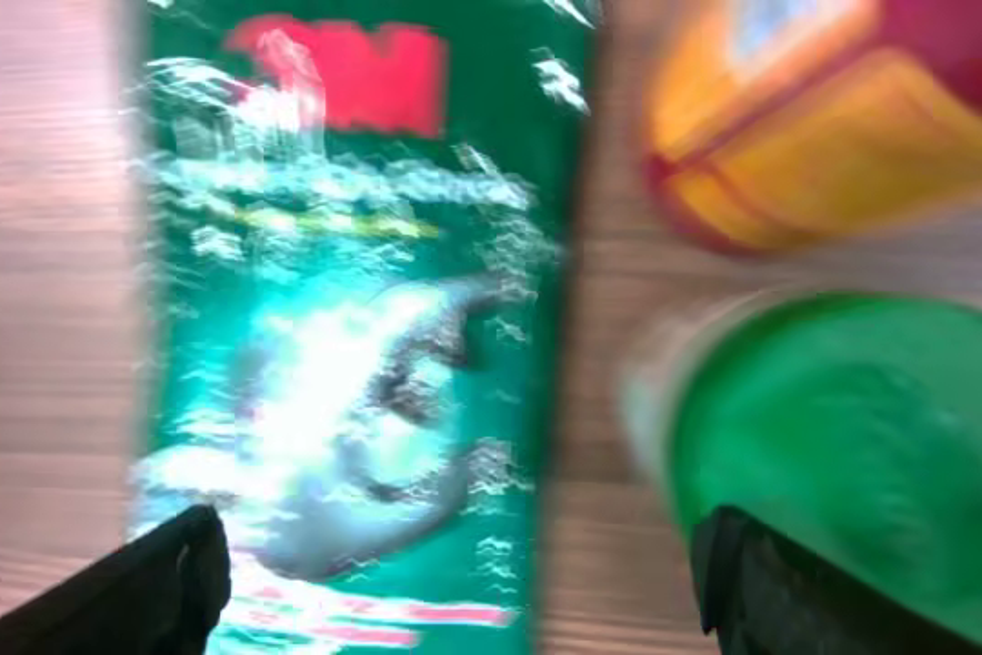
Along the gripper's own up/down axis, how far is the green jar lid at (861, 426) from the gripper's pointing line? -> Up by 1.6 cm
Project the fingertip-to-green jar lid at (861, 426) vector onto the approach axis: how long is it? -> 0.8 cm
The green jar lid at (861, 426), relative to the gripper: left side or right side? -> Right
